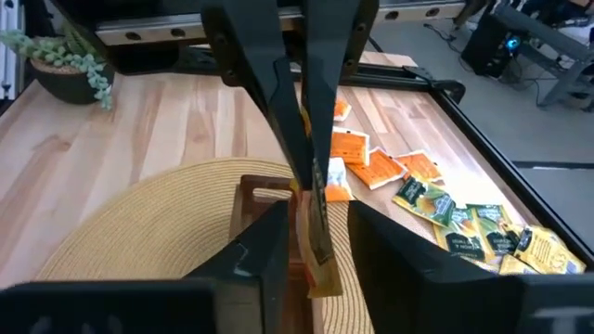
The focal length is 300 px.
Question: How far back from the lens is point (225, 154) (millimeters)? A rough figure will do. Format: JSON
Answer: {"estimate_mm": 412}

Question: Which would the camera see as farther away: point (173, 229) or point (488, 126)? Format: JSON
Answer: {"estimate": "point (488, 126)"}

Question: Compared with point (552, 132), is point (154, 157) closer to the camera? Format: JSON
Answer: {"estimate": true}

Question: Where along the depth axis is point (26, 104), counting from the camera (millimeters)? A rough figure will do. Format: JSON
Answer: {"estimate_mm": 414}

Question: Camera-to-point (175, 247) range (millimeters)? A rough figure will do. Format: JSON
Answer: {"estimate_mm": 302}

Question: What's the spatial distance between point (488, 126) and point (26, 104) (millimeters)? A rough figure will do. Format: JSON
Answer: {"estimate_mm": 2694}

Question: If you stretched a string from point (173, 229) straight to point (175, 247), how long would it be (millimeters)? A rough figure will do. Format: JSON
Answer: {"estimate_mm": 21}

